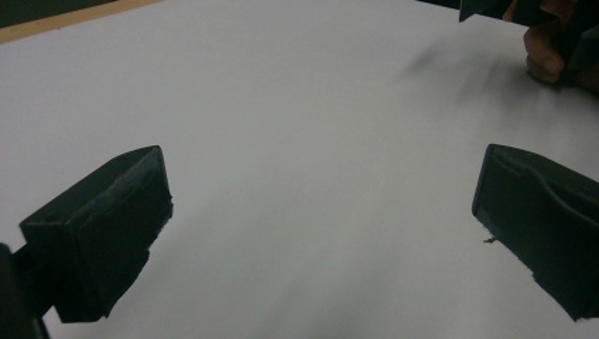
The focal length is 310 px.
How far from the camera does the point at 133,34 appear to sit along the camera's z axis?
1.075 feet

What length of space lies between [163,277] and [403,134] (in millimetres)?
192

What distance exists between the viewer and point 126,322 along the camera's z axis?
130 mm

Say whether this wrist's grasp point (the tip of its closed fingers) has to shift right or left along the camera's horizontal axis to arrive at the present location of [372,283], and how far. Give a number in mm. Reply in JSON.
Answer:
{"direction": "right", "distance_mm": 26}

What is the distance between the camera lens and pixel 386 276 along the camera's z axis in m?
0.155

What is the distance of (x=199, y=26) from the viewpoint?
0.358 m

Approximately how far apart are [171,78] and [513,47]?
1.301ft

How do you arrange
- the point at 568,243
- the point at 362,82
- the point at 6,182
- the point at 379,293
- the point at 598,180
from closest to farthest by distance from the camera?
the point at 568,243, the point at 379,293, the point at 6,182, the point at 598,180, the point at 362,82

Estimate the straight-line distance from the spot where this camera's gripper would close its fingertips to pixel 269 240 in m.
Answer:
0.069

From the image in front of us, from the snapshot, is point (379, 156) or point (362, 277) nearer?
point (362, 277)

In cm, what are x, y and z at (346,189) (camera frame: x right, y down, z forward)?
(3.0, 1.3, 19.6)

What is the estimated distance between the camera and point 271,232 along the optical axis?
168mm

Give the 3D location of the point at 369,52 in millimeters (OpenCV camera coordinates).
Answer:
(77, -129, 338)

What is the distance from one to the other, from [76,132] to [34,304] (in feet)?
0.658

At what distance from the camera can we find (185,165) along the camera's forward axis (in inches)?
7.82

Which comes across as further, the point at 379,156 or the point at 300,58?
the point at 300,58

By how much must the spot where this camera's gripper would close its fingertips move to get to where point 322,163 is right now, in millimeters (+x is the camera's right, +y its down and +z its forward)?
(6, -6, 100)

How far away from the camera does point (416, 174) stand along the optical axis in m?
0.210

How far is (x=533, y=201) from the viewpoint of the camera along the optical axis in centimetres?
6.9

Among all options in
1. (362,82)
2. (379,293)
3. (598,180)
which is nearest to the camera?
(379,293)

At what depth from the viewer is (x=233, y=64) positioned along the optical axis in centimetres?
30.1

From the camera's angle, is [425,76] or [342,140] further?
[425,76]

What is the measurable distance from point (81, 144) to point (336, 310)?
0.194 m

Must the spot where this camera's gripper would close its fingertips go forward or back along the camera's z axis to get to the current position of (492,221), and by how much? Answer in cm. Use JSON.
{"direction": "back", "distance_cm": 3.1}

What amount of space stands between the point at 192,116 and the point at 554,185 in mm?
224

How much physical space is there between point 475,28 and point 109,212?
481mm

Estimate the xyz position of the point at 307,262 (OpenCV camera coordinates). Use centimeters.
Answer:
(0.4, 4.7, 15.8)
